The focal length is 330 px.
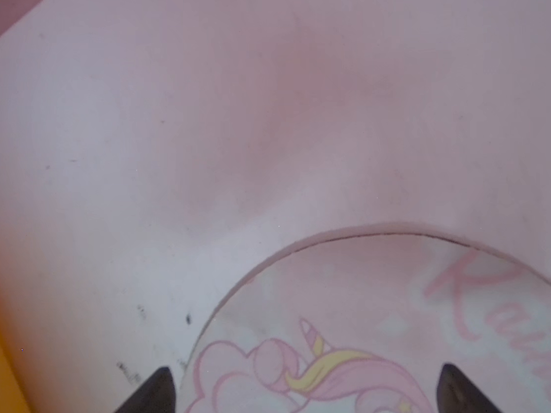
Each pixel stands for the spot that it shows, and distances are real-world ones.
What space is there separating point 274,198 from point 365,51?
0.06 metres

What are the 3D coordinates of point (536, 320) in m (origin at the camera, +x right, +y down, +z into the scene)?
(0.087, 0.036, 0.102)

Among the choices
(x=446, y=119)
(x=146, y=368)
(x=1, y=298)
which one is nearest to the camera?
(x=446, y=119)

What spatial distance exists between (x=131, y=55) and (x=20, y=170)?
7.4 cm

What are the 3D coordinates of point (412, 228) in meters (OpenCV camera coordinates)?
(0.049, 0.007, 0.113)

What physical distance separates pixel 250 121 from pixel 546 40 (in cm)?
10.4

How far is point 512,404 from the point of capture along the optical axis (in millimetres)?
107

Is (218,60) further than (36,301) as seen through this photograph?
No

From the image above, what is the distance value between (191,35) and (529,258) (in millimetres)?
145

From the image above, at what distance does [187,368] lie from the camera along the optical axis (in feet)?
0.48

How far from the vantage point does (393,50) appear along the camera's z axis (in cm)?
11.0

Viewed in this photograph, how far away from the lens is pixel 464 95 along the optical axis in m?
0.10

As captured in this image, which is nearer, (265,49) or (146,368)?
(265,49)

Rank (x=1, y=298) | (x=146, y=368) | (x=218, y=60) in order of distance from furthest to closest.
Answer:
1. (x=1, y=298)
2. (x=146, y=368)
3. (x=218, y=60)

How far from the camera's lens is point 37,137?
16.0cm

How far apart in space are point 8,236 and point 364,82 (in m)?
0.17

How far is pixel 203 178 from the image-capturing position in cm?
13.7

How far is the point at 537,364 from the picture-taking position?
10.3cm

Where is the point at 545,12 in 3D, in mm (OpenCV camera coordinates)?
(86, -58, 95)

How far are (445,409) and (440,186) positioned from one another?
6.3 cm

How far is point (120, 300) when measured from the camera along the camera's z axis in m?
0.15

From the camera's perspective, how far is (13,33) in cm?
16.1

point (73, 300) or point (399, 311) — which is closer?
point (399, 311)
